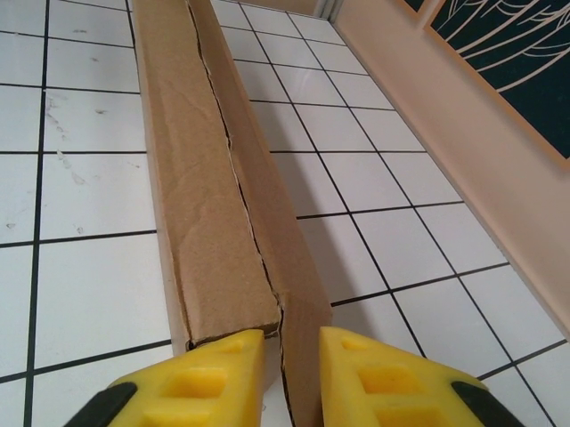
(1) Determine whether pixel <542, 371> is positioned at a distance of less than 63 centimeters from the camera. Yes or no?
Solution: Yes
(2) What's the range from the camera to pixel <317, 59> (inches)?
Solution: Somewhere near 24 inches.
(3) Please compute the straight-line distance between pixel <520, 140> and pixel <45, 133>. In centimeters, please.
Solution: Around 55 centimeters, point to point.
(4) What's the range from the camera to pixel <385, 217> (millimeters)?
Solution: That's 419 millimeters.
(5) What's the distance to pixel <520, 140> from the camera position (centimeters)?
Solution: 46 centimeters.
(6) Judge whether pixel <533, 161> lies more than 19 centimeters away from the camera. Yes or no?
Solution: Yes
